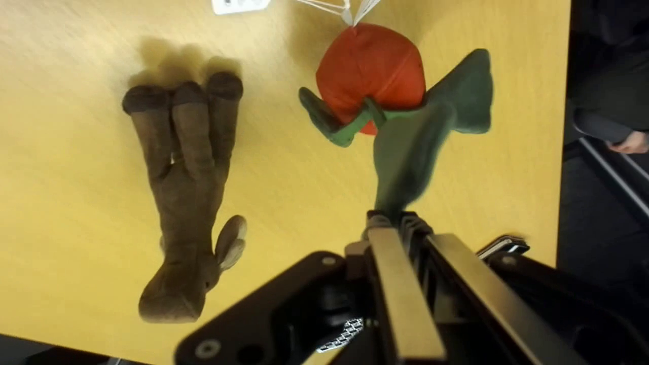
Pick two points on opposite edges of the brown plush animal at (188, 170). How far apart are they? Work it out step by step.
Actual span ≈ 18.5 cm
Opposite edges: (181, 84), (200, 314)
Span in the image = √((200 - 181)² + (314 - 84)²) = 231 px
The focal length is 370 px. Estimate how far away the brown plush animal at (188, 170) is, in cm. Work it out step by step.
Depth = focal length · actual span / span in the image = 370 · 18.5 / 231 = 29.6 cm
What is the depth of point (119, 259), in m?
0.524
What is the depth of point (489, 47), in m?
0.362
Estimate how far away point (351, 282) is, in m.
0.119
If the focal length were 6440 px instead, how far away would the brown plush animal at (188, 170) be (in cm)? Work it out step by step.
Depth = focal length · actual span / span in the image = 6440 · 18.5 / 231 = 515.8 cm
